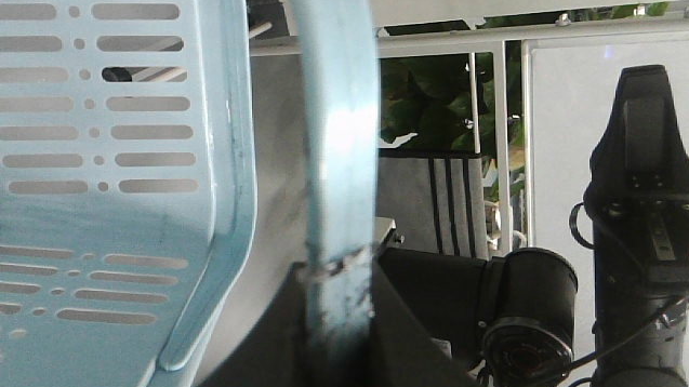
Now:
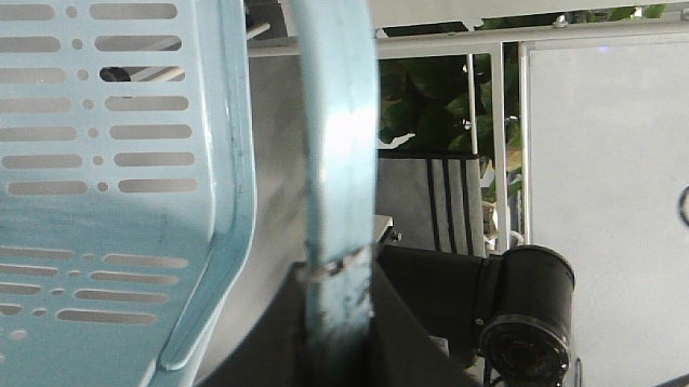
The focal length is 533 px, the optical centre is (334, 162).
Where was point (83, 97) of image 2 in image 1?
[85, 97]
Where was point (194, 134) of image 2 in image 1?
[195, 134]
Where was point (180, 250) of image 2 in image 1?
[178, 250]
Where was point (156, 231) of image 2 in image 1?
[154, 231]
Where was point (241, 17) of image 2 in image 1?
[243, 17]
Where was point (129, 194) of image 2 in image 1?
[129, 194]
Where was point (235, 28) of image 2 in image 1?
[237, 28]
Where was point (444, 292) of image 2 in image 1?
[445, 292]
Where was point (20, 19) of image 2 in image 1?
[16, 17]
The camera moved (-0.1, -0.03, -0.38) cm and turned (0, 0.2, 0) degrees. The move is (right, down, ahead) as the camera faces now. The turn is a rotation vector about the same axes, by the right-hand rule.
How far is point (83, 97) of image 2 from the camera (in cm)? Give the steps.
In image 1: (85, 97)
Lens distortion: small
Corrected for the turn = (85, 97) rotated by (0, -0.2, 0) degrees = (83, 97)
Disparity in x = 83 − 83 = 0 px, too small to triangulate
Depth ≈ 29.6 cm
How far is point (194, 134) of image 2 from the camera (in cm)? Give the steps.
In image 1: (195, 134)
Lens distortion: small
Corrected for the turn = (195, 134) rotated by (0, -0.2, 0) degrees = (193, 134)
Disparity in x = 193 − 194 = -1 px, too small to triangulate
Depth ≈ 30.2 cm
